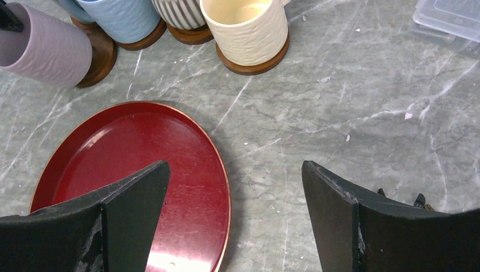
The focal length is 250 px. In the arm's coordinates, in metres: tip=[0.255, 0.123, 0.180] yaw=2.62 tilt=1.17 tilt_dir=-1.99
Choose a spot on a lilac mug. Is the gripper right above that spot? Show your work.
Lilac mug: at (45, 53)
Going straight down, the gripper lands at: (273, 186)
Error right in the image ≈ -0.294 m
Error up in the image ≈ 0.176 m
Image right, in the arm's axes = (cos(yaw), sin(yaw)) = (cos(2.62), sin(2.62)) = (-0.867, 0.498)
Image up, in the arm's axes = (-sin(yaw), cos(yaw)) = (-0.498, -0.867)
Move = error right × image right + error up × image up = -0.294 × (-0.867, 0.498) + 0.176 × (-0.498, -0.867) = (0.167, -0.299) m
Goal = tip + move = (0.255, 0.123) + (0.167, -0.299) = (0.422, -0.176) m
Length of the move = √(0.167² + (-0.299)²) = 0.342 m
Lined up (within 0.02 m)? 0.342 ≥ 0.02, so no
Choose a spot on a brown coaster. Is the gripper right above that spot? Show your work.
Brown coaster: at (138, 45)
Going straight down, the gripper lands at: (273, 186)
Error right in the image ≈ -0.214 m
Error up in the image ≈ 0.231 m
Image right, in the arm's axes = (cos(yaw), sin(yaw)) = (cos(2.62), sin(2.62)) = (-0.867, 0.498)
Image up, in the arm's axes = (-sin(yaw), cos(yaw)) = (-0.498, -0.867)
Move = error right × image right + error up × image up = -0.214 × (-0.867, 0.498) + 0.231 × (-0.498, -0.867) = (0.071, -0.307) m
Goal = tip + move = (0.255, 0.123) + (0.071, -0.307) = (0.326, -0.184) m
Length of the move = √(0.071² + (-0.307)²) = 0.315 m
Lined up (within 0.02 m)? 0.315 ≥ 0.02, so no
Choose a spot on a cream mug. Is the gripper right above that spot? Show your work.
Cream mug: at (247, 24)
Going straight down, the gripper lands at: (273, 186)
Error right in the image ≈ -0.010 m
Error up in the image ≈ 0.166 m
Image right, in the arm's axes = (cos(yaw), sin(yaw)) = (cos(2.62), sin(2.62)) = (-0.867, 0.498)
Image up, in the arm's axes = (-sin(yaw), cos(yaw)) = (-0.498, -0.867)
Move = error right × image right + error up × image up = -0.010 × (-0.867, 0.498) + 0.166 × (-0.498, -0.867) = (-0.074, -0.149) m
Goal = tip + move = (0.255, 0.123) + (-0.074, -0.149) = (0.181, -0.026) m
Length of the move = √((-0.074)² + (-0.149)²) = 0.166 m
Lined up (within 0.02 m)? 0.166 ≥ 0.02, so no
